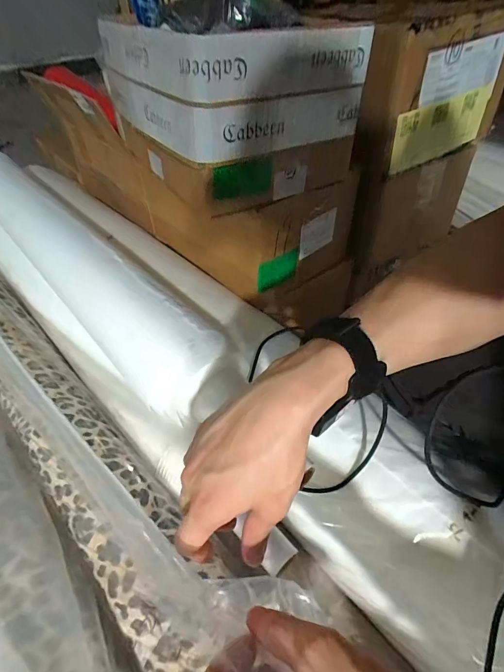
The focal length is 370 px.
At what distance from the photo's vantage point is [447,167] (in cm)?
73.9

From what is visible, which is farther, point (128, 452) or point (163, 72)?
point (128, 452)

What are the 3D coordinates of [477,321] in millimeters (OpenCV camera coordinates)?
(172, -11, 281)

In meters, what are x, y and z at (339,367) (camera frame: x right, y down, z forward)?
(0.061, 0.022, 0.256)

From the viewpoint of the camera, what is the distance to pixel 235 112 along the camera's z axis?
405 millimetres

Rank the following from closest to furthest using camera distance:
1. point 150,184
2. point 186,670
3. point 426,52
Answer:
point 186,670 < point 426,52 < point 150,184

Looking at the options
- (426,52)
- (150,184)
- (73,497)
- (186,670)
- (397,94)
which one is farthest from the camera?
(150,184)

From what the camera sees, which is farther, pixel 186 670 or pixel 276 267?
pixel 276 267

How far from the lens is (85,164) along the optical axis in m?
0.975

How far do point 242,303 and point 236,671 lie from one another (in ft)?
1.596

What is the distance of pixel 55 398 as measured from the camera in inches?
20.98

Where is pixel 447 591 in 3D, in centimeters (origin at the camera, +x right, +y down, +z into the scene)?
(18.3, 23.9, 34.4)

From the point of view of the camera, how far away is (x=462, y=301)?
0.910 ft

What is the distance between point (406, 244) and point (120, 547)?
0.922 metres

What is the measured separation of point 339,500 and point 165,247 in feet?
2.043

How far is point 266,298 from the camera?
67.8 cm

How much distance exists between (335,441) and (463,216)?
863 mm

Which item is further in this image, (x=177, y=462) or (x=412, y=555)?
(x=177, y=462)

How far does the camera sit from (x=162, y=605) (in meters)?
0.361

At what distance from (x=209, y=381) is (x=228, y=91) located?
0.320 meters

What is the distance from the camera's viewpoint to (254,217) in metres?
0.530

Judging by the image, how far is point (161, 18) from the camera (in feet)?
1.332
